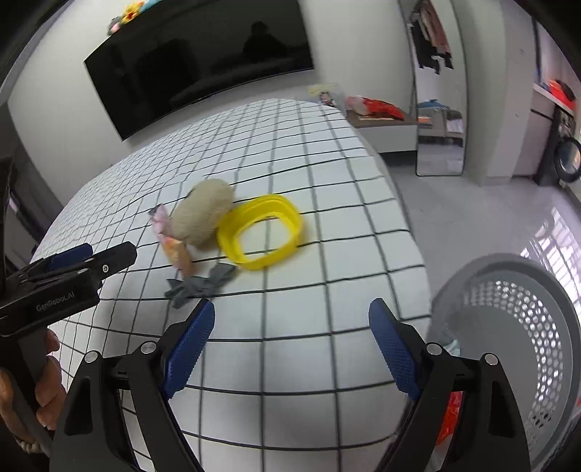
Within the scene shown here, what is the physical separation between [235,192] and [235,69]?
119.7 cm

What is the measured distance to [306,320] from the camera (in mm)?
147

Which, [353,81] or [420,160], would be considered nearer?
[353,81]

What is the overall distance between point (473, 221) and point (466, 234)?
14.7cm

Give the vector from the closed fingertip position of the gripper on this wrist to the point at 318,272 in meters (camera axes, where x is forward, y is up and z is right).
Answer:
(0.040, 0.018, 0.019)

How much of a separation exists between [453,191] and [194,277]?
154.5 centimetres

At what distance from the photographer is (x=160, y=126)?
3.918ft

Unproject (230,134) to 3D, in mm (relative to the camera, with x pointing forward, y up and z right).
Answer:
(405, 234, -126)

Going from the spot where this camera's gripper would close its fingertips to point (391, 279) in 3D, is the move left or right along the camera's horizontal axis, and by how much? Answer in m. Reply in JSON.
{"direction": "right", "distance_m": 0.071}

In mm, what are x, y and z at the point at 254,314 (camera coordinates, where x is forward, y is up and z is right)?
(159, -49, -27)

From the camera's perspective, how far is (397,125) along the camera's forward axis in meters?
1.050

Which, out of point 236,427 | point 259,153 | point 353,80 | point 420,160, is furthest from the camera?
point 420,160

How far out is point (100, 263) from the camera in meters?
0.103

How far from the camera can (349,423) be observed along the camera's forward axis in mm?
98

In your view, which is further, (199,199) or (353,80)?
(353,80)

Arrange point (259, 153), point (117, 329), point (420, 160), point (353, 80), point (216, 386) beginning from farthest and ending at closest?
point (420, 160), point (353, 80), point (259, 153), point (117, 329), point (216, 386)

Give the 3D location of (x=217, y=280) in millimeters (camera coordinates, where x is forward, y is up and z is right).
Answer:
(175, -26, -61)

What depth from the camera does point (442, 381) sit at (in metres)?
0.051

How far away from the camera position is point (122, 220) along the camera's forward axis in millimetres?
305

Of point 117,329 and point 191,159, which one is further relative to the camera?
point 191,159

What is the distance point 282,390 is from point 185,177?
0.333 meters

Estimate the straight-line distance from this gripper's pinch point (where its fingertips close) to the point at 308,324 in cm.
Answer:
2.5

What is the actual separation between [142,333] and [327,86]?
1440 millimetres

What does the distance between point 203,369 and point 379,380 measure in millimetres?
121

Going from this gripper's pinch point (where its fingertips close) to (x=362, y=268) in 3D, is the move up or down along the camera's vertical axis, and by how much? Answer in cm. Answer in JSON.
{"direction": "up", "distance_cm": 2.1}

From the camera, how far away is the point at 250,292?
171mm

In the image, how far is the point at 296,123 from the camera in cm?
36.3
